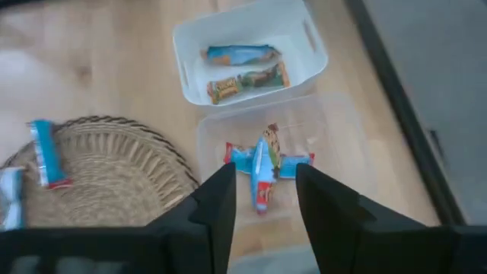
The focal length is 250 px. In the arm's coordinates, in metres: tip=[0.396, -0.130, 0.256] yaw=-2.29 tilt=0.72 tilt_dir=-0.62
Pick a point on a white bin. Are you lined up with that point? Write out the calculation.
White bin: pixel (293, 34)
Spot straight below the gripper: (265, 210)
Gap right in the picture: about 0.051 m
Gap up in the picture: about 0.261 m
Picture right, in the arm's axes = (cos(yaw), sin(yaw)) = (cos(-2.29), sin(-2.29)) = (-0.659, -0.752)
Picture up, in the arm's axes = (-sin(yaw), cos(yaw)) = (0.752, -0.659)
Move = gap right * picture right + gap up * picture up = 0.051 * (-0.659, -0.752) + 0.261 * (0.752, -0.659) = (0.163, -0.210) m
Goal = tip + move = (0.396, -0.130) + (0.163, -0.210) = (0.559, -0.340) m
Distance to move = sqrt(0.163^2 + (-0.210)^2) = 0.266 m
Lined up (within 0.02 m)? 0.266 >= 0.02, so no
